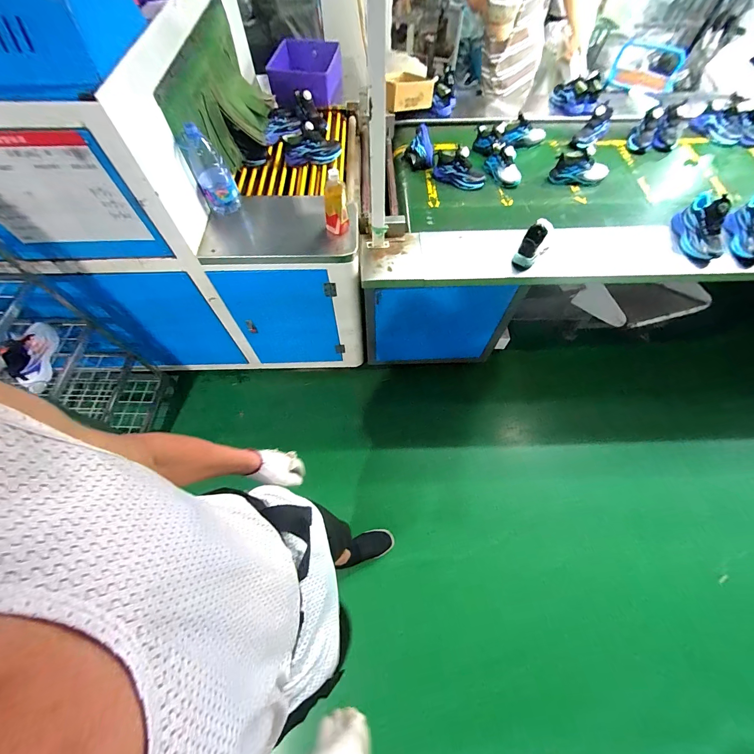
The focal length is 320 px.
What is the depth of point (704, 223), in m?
1.060
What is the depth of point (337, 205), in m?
0.956
